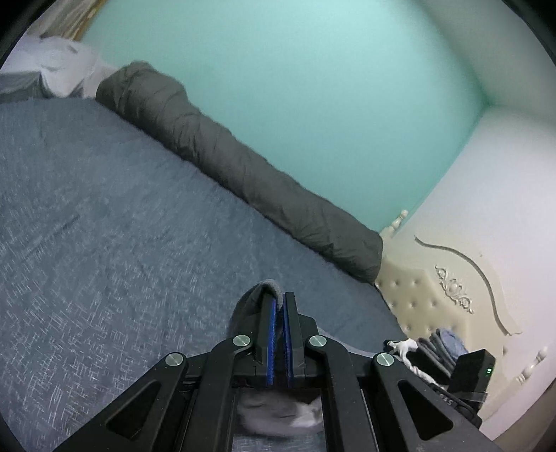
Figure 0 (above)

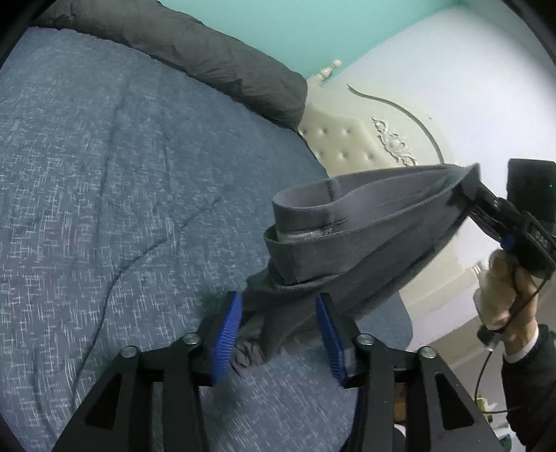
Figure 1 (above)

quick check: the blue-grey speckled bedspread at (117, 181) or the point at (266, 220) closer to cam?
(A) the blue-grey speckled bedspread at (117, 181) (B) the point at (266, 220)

(A) the blue-grey speckled bedspread at (117, 181)

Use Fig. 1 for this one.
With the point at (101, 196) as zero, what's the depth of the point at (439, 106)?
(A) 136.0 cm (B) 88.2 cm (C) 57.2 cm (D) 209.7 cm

(C) 57.2 cm

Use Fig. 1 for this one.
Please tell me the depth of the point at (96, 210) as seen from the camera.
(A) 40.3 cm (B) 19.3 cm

(B) 19.3 cm

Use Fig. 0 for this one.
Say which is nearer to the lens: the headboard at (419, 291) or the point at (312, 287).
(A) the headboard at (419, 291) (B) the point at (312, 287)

(B) the point at (312, 287)

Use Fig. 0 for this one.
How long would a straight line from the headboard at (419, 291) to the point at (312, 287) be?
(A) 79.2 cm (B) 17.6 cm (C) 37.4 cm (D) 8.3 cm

(A) 79.2 cm

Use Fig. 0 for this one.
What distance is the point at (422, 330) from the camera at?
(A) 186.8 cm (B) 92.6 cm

(B) 92.6 cm

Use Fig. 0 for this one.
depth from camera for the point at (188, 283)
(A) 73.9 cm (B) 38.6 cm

(B) 38.6 cm

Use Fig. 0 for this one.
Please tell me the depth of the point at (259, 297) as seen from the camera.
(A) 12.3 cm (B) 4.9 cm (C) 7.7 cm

(A) 12.3 cm

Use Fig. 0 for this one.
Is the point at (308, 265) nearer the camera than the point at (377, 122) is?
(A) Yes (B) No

(A) Yes

